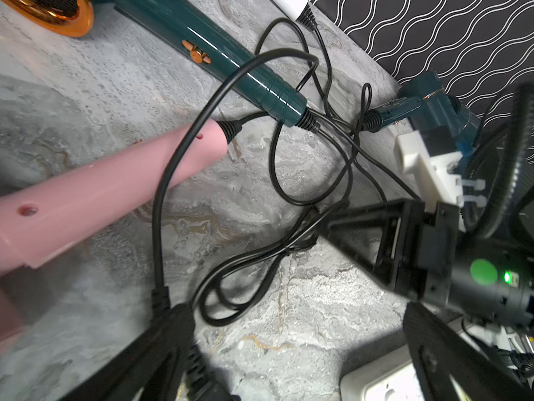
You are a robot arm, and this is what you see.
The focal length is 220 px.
Which way should I jog the tool to line it up with the dark teal blow dryer at (172, 18), left or right?
Answer:
left
The dark teal blow dryer at (172, 18) relative to the end effector axis, up/down, as seen from the wrist camera in cm? Roughly is fine.
Answer:
up: 12
Give the along-axis distance from the fingertip plane to the dark teal blow dryer at (172, 18). Answer in cm. Roughly is fine. Digits only.
Answer:
14
